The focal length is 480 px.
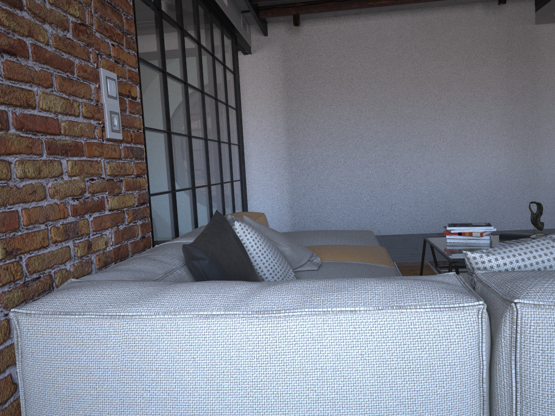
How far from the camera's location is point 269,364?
979mm

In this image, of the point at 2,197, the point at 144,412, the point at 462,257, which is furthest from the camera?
the point at 462,257

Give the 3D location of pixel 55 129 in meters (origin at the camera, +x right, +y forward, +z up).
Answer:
(-0.68, 1.47, 0.25)

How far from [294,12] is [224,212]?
2.50 meters

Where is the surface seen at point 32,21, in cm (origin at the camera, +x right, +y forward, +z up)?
(-71, 139, 55)

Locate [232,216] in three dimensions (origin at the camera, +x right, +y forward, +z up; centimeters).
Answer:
(-21, 230, -3)

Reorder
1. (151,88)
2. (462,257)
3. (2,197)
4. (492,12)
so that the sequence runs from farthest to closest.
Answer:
(492,12) → (151,88) → (462,257) → (2,197)

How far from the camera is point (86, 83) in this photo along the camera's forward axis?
5.52 feet

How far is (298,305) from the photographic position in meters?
1.02

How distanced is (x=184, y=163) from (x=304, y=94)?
310 centimetres

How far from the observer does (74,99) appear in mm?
1596

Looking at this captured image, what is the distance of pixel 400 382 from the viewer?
95 centimetres

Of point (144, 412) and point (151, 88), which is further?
point (151, 88)

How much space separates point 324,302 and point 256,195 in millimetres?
5255

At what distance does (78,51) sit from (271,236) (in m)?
1.18

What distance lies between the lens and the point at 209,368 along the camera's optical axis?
997 mm

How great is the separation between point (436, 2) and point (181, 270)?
5255 millimetres

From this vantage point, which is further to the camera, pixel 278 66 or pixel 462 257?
pixel 278 66

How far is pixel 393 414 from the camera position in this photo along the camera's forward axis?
0.94 m

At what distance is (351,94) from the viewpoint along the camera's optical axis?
5965mm

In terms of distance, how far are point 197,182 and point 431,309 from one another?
112 inches

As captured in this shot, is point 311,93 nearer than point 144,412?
No

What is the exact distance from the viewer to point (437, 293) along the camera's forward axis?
992 mm
